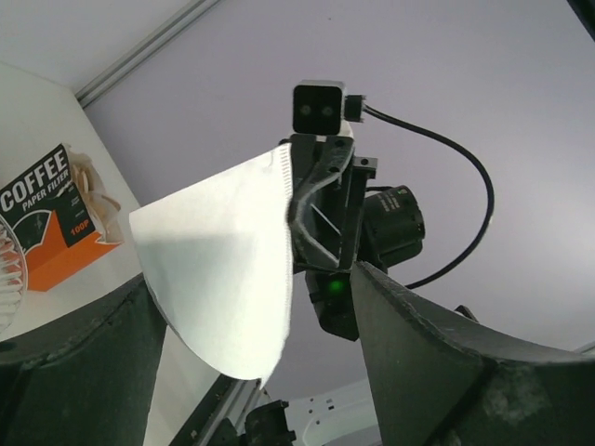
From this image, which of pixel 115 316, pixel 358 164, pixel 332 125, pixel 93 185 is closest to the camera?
pixel 115 316

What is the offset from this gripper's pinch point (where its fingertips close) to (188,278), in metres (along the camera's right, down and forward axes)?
(-0.023, 0.000, -0.017)

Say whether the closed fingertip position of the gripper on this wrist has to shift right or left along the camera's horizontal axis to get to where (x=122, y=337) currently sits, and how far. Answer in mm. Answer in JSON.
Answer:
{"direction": "left", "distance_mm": 30}

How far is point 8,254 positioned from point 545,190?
0.887 metres

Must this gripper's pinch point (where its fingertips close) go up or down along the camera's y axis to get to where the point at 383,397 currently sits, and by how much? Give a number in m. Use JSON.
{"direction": "down", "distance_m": 0.031}

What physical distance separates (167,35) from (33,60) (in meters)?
0.281

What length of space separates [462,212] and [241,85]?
538 mm

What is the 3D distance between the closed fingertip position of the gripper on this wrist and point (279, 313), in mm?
47

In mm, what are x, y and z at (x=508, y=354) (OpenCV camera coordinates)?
(34, 21, 66)

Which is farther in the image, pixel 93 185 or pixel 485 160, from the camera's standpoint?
pixel 485 160

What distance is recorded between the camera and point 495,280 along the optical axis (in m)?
0.840

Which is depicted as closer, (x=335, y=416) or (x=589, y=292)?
(x=335, y=416)

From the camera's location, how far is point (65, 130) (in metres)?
0.742

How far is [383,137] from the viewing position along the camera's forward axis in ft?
2.768

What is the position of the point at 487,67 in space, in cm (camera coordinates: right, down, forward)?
(37.2, -30.6, 81.4)

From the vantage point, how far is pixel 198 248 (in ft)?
0.445

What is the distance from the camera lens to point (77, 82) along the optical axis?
86.0cm

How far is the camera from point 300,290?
88.8 centimetres

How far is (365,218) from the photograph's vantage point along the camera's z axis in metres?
0.366

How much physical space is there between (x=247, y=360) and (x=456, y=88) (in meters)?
0.808

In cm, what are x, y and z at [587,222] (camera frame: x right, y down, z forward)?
(55.7, -0.1, 81.3)

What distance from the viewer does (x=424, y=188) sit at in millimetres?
841

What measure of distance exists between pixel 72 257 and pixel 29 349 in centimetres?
44.2

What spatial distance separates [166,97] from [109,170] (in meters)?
0.216

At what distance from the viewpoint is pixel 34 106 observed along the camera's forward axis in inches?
27.24

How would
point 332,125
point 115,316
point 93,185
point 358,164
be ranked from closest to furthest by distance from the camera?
1. point 115,316
2. point 358,164
3. point 332,125
4. point 93,185
